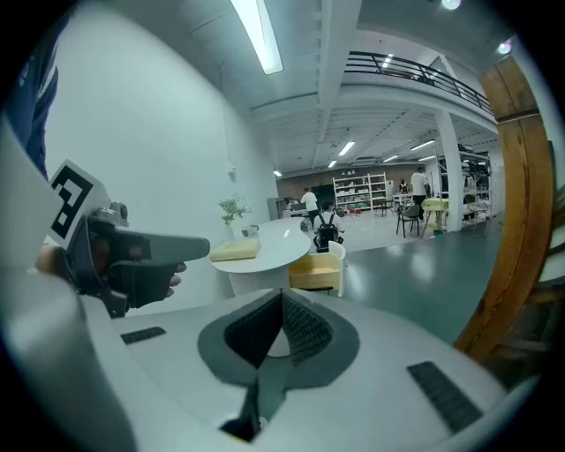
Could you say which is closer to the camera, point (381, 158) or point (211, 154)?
point (211, 154)

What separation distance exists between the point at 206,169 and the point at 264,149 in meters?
1.880

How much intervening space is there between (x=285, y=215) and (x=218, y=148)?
1927 millimetres

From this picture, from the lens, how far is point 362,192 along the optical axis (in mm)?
4971

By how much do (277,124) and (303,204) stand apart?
3.055 m

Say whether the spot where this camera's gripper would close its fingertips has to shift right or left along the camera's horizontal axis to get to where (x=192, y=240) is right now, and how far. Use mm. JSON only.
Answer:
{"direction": "left", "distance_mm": 89}

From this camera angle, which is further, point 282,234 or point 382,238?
point 382,238

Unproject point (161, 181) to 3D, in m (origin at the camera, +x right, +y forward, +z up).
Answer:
(-0.573, 0.493, 0.205)

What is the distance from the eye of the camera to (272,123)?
7.857 ft

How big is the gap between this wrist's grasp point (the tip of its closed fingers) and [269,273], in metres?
0.445

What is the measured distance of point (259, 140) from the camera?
84.40 inches

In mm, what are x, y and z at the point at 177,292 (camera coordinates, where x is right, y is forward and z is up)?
(-520, 522, -340)

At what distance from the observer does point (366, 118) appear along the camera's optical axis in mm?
2331

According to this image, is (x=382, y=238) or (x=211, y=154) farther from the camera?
(x=382, y=238)

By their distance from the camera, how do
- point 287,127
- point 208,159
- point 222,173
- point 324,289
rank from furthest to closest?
point 287,127
point 222,173
point 208,159
point 324,289

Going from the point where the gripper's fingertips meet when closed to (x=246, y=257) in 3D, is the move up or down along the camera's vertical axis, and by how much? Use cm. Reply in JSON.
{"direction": "down", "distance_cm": 9.1}

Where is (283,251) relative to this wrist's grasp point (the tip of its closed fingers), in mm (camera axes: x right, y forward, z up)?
(18, 497, -70)

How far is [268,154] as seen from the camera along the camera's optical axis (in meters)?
2.665

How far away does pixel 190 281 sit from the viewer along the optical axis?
24.39 inches

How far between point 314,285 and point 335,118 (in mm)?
3369

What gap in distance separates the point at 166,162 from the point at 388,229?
14.520 feet

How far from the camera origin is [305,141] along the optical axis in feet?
11.636

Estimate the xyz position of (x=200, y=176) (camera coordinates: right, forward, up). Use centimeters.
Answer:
(-52.5, 76.8, 31.5)

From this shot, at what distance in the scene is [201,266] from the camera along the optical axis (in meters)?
0.725

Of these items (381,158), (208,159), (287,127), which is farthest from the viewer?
(381,158)

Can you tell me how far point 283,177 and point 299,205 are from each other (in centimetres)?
132.5

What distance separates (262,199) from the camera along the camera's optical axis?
6.360 feet
